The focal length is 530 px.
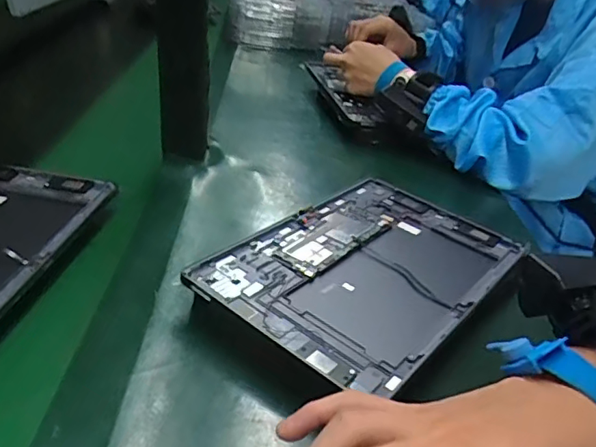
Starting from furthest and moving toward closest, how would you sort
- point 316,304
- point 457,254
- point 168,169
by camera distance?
point 168,169
point 457,254
point 316,304

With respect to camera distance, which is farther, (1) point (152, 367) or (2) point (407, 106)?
(2) point (407, 106)

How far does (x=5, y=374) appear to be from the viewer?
1.043ft

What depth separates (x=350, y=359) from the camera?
0.33 metres

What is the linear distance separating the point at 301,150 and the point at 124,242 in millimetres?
259

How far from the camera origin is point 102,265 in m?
0.41

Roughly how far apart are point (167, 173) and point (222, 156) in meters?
0.09

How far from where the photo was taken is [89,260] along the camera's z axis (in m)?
0.41

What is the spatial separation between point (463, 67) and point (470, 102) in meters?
0.20

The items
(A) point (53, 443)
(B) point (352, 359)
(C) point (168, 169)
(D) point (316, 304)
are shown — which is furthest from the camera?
(C) point (168, 169)

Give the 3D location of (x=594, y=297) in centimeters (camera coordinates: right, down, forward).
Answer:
(15.8, 4.0, 28.6)

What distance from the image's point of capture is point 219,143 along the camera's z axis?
0.60m

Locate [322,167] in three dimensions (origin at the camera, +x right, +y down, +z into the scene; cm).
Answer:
(2.8, -6.4, 61.0)

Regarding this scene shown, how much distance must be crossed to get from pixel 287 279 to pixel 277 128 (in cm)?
30.9

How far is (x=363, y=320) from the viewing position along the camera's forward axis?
362mm

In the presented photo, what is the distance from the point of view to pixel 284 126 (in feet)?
2.16

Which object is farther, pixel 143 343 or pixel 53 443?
pixel 143 343

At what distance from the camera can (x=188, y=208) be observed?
49.1 cm

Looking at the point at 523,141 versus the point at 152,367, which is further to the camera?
the point at 523,141

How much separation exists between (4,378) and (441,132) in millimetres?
463

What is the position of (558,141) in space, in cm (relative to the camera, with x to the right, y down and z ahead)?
(26.5, -8.3, 54.5)

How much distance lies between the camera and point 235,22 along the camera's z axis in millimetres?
894

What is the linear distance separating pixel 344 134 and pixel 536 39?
9.60 inches
